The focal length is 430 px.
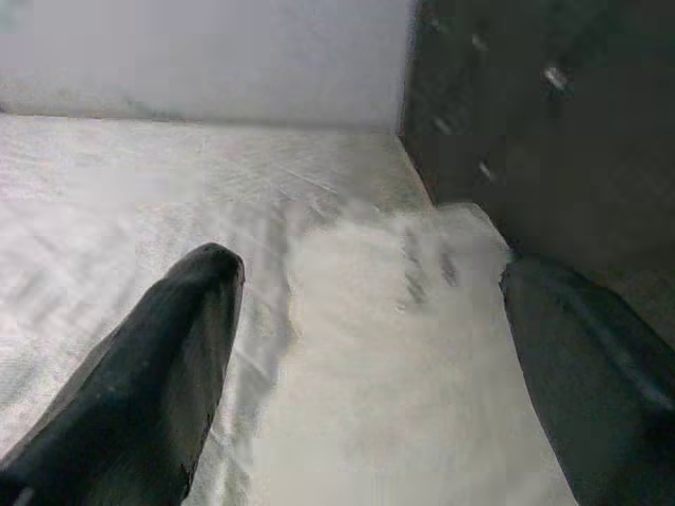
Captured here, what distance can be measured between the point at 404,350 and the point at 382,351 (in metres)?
0.02

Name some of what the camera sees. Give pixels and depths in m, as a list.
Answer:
- pillow (401, 348): 0.398 m

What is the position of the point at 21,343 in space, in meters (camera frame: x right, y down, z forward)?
(-0.425, 0.129, 0.581)

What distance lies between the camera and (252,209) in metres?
0.91

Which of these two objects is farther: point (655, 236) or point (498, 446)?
point (655, 236)

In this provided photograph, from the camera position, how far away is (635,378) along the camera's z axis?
6.1cm

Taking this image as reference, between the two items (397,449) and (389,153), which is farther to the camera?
(389,153)

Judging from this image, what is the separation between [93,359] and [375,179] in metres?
1.03

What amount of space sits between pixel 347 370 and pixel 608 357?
1.128 ft

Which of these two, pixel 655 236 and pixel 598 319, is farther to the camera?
pixel 655 236

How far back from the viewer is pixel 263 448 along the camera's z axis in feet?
1.27

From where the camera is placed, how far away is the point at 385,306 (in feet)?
1.47

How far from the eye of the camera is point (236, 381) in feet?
1.81

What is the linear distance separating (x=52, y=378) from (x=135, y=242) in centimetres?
30.6

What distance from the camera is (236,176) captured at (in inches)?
40.85

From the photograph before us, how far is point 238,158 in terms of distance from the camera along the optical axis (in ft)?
3.70

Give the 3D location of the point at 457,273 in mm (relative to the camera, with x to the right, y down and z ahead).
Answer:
(135, 29, 484)

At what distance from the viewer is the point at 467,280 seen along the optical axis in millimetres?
476
